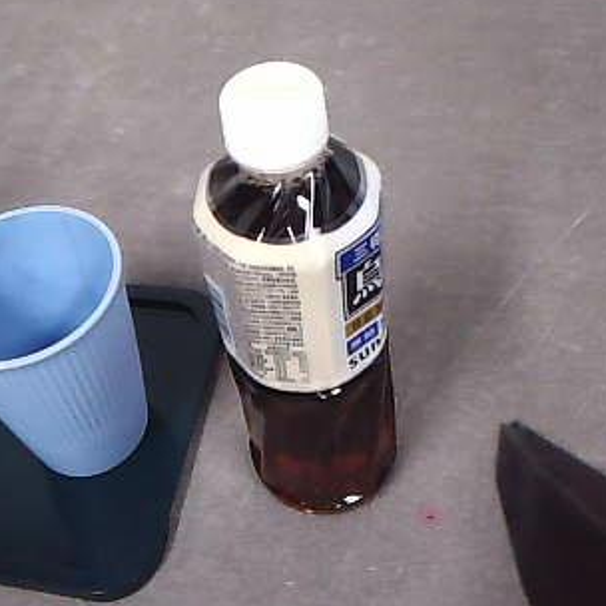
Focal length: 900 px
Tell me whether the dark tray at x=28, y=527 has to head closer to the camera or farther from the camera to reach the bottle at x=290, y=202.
closer
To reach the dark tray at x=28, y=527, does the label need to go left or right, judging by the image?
left
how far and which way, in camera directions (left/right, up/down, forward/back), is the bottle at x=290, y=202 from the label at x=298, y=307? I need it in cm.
0.4 to the left, then 3.2 up, then 1.6 back
